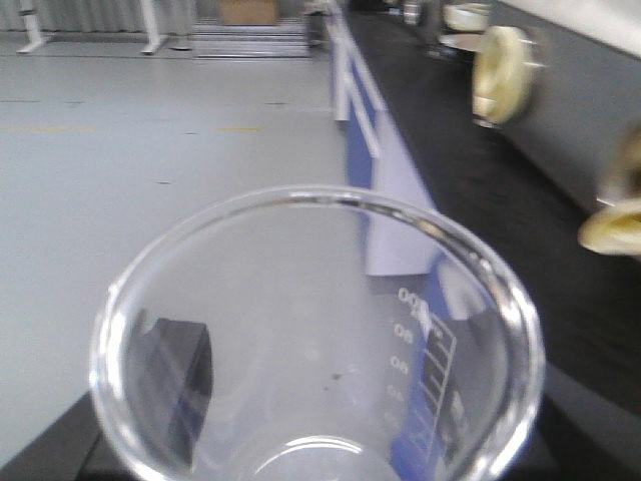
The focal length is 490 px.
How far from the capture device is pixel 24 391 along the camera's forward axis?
1.336 m

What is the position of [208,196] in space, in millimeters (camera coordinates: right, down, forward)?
(-503, -126, 2230)

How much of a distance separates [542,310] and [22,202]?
7.339 ft

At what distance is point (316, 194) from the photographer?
11.1 cm

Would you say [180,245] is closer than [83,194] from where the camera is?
Yes

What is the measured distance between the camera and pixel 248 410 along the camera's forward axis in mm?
112

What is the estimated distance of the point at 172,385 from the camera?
0.093 m

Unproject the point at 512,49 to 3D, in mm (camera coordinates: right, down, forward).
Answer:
(285, -262, 744)

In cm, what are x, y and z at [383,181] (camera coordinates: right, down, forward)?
(18.2, -12.5, 144.1)

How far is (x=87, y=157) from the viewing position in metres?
2.545

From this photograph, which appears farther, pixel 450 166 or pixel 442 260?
pixel 450 166

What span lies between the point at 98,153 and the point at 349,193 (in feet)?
9.073

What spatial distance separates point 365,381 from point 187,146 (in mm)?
2719

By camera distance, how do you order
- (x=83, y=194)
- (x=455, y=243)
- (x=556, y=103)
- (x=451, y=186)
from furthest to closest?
(x=83, y=194), (x=451, y=186), (x=556, y=103), (x=455, y=243)

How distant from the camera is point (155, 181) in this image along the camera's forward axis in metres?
2.344

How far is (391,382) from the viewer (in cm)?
11.5

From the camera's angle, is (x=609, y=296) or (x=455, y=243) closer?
(x=455, y=243)

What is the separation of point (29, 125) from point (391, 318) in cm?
330.1

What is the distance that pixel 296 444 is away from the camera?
118 millimetres

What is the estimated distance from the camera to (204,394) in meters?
0.102

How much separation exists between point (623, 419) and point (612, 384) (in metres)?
0.442

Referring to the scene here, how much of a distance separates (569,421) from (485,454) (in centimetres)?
1.4

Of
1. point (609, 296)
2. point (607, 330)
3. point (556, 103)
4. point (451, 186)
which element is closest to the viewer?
point (607, 330)
